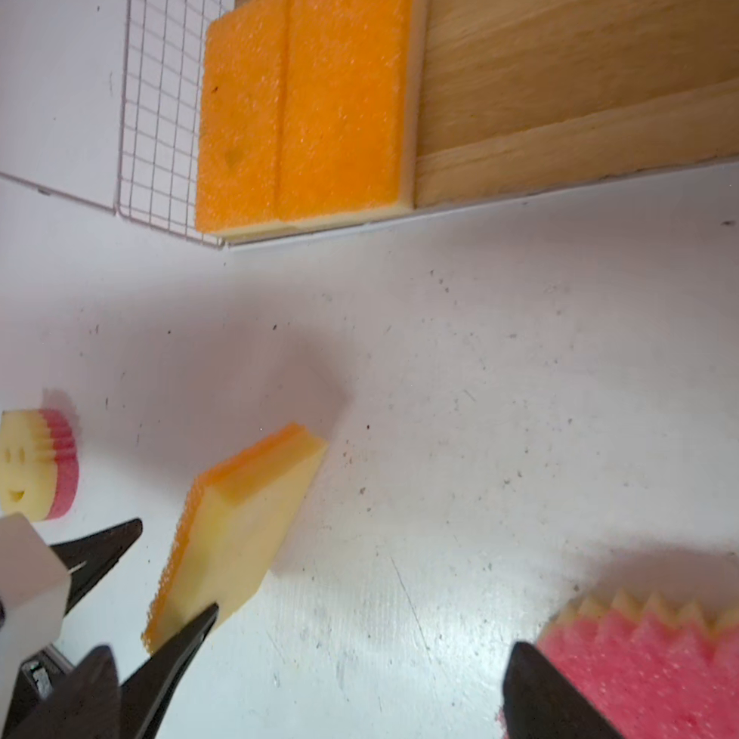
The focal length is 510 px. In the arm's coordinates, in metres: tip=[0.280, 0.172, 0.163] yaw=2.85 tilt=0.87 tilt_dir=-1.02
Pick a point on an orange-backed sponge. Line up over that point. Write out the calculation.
Orange-backed sponge: pixel (243, 502)
Spot straight below the gripper: (542, 532)
Gap right in the picture ≈ -0.095 m
Gap up in the picture ≈ 0.011 m
Picture right, in the arm's axes = (cos(yaw), sin(yaw)) = (cos(2.85), sin(2.85)) = (-0.958, 0.287)
Picture up, in the arm's axes = (-sin(yaw), cos(yaw)) = (-0.287, -0.958)
Move = gap right × picture right + gap up × picture up = -0.095 × (-0.958, 0.287) + 0.011 × (-0.287, -0.958) = (0.088, -0.038) m
Goal = tip + move = (0.280, 0.172) + (0.088, -0.038) = (0.368, 0.134) m
Distance to move = √(0.088² + (-0.038)²) = 0.096 m
Already lined up (within 0.02 m)? 0.096 ≥ 0.02, so no
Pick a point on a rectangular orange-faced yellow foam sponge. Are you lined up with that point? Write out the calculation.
Rectangular orange-faced yellow foam sponge: pixel (243, 89)
Spot straight below the gripper: (542, 532)
Gap right in the picture ≈ -0.137 m
Gap up in the picture ≈ 0.213 m
Picture right, in the arm's axes = (cos(yaw), sin(yaw)) = (cos(2.85), sin(2.85)) = (-0.958, 0.287)
Picture up, in the arm's axes = (-sin(yaw), cos(yaw)) = (-0.287, -0.958)
Move = gap right × picture right + gap up × picture up = -0.137 × (-0.958, 0.287) + 0.213 × (-0.287, -0.958) = (0.070, -0.243) m
Goal = tip + move = (0.280, 0.172) + (0.070, -0.243) = (0.350, -0.071) m
Distance to move = √(0.070² + (-0.243)²) = 0.253 m
Lined up (within 0.02 m)? 0.253 ≥ 0.02, so no
